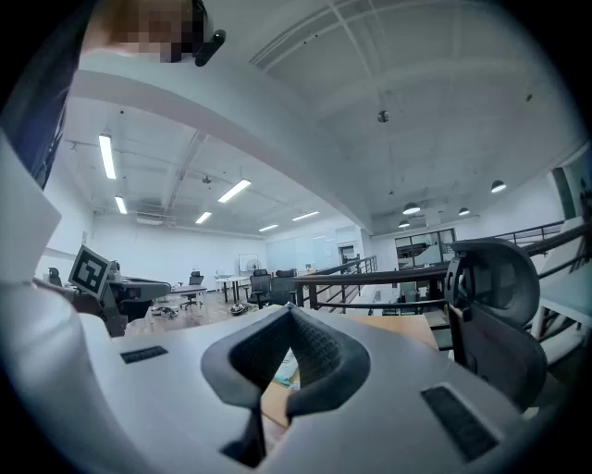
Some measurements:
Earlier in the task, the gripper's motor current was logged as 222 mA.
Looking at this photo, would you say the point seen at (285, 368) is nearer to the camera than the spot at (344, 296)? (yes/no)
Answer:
yes
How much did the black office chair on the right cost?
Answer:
Can't tell from the photo.
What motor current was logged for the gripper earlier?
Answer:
The gripper's motor current was logged as 222 mA.
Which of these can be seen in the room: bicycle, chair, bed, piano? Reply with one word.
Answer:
Chair
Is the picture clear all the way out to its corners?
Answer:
No, the wide-angle view fades to black at the corners.
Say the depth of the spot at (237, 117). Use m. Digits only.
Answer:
0.83
